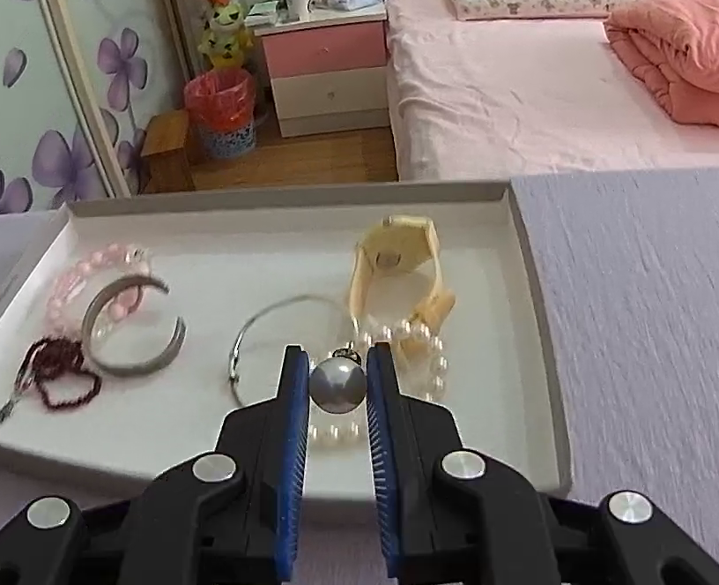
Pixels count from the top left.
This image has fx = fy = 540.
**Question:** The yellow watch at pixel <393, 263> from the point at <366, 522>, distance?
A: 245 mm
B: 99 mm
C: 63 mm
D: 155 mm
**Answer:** D

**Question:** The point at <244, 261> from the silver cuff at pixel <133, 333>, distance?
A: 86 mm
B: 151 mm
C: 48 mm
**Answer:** A

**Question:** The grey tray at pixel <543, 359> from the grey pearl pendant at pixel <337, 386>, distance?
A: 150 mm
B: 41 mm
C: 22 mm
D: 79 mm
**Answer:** A

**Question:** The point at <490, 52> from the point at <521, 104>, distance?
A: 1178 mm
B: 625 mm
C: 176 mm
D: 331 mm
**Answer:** D

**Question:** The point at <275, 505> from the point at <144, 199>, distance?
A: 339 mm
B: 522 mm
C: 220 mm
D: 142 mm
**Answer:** A

